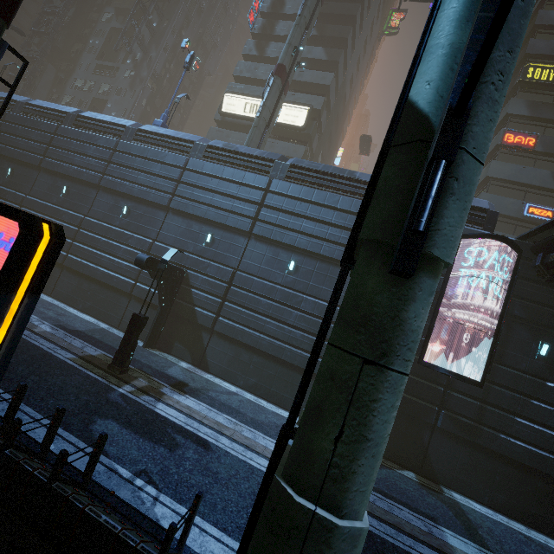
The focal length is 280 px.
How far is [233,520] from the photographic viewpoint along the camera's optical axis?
6301 millimetres

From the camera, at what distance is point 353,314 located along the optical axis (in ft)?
7.34

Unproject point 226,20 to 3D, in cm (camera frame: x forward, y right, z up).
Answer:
(5303, -969, 4914)

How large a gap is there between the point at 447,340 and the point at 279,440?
1320 cm

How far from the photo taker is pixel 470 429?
12.3 meters

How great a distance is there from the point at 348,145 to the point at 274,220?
63.7 meters

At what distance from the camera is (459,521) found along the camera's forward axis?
32.5 feet

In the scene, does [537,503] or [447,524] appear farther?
[537,503]

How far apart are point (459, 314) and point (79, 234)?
23.5 meters

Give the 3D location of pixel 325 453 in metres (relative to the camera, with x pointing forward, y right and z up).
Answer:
(2.07, 0.37, -1.32)

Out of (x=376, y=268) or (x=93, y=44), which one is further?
(x=93, y=44)

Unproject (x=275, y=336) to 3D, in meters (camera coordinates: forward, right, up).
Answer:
(14.91, -0.07, -3.19)

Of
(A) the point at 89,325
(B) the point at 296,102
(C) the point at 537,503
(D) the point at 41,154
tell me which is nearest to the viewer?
(C) the point at 537,503

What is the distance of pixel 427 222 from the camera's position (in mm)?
1955

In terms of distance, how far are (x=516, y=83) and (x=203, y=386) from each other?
34620mm

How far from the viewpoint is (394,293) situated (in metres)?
2.17

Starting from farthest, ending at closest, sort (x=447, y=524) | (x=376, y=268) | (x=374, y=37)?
(x=374, y=37), (x=447, y=524), (x=376, y=268)

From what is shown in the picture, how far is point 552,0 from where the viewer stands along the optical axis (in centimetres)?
2488

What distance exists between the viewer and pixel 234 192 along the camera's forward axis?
17.0 metres

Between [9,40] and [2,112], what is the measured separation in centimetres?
7375

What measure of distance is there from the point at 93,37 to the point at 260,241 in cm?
5257

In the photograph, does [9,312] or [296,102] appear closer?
[9,312]

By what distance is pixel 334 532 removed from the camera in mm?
1922
